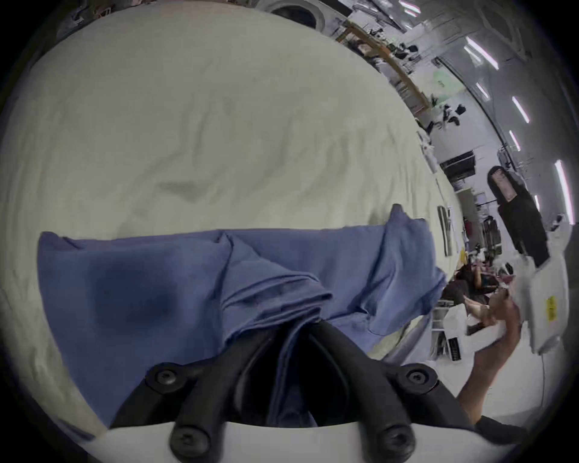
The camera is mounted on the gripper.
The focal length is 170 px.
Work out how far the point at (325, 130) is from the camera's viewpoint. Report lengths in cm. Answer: 18.0 centimetres.
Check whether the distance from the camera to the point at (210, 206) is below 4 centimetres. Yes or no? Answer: no
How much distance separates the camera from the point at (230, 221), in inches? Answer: The point at (230, 221) sits about 4.4 inches away.
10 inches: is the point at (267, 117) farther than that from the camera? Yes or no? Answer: no
